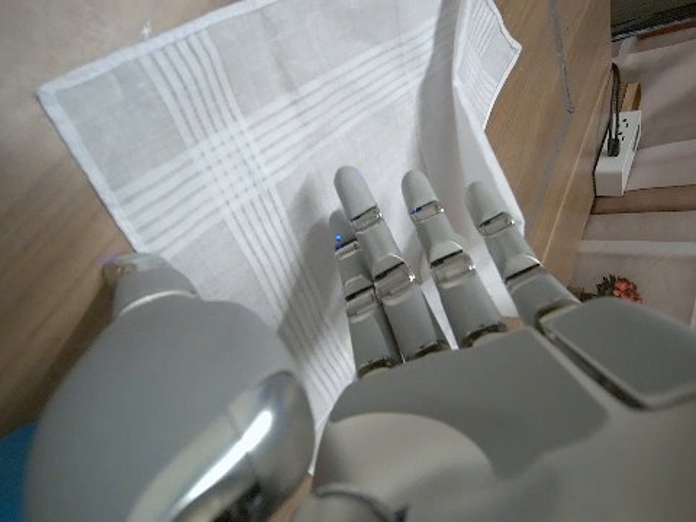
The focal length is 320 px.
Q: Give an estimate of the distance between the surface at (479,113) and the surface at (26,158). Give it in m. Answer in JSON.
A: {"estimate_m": 0.265}
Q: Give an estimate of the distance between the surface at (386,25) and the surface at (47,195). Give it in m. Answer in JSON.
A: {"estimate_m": 0.175}
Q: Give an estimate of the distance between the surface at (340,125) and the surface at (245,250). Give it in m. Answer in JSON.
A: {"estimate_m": 0.078}
